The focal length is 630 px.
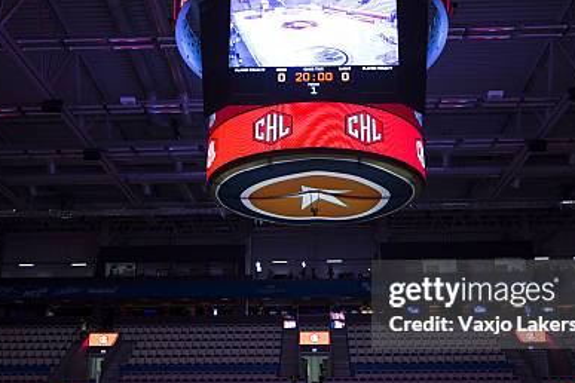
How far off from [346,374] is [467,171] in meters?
10.4

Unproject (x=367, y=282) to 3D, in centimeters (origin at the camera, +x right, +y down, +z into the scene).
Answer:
(387, 442, 3011)

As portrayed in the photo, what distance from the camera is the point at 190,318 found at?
31.7 metres

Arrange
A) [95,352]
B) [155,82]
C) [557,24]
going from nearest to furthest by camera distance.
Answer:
[557,24]
[155,82]
[95,352]

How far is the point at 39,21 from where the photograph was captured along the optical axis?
49.3 ft

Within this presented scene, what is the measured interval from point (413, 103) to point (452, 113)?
12423 millimetres

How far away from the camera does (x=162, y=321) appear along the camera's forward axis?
104ft

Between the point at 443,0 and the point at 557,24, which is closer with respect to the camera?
the point at 443,0

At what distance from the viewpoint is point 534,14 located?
15416 millimetres

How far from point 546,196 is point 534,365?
8.03 metres

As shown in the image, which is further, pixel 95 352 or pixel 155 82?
pixel 95 352

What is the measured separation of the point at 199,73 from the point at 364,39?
282 cm

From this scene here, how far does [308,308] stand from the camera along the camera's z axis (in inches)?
1374

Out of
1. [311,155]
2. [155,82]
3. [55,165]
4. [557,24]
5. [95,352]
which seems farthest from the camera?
[95,352]

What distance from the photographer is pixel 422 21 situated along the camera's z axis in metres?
9.60

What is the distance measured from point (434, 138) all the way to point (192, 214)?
538 inches

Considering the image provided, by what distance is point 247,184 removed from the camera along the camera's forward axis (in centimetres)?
935

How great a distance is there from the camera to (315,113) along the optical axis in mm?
8708

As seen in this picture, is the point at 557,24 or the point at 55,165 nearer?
the point at 557,24

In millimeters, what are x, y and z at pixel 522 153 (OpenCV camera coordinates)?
(7816, -1258, 20828)

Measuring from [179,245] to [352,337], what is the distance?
10.7m

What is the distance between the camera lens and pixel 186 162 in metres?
24.1

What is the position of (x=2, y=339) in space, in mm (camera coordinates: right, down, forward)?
(-14077, 7300, 30791)
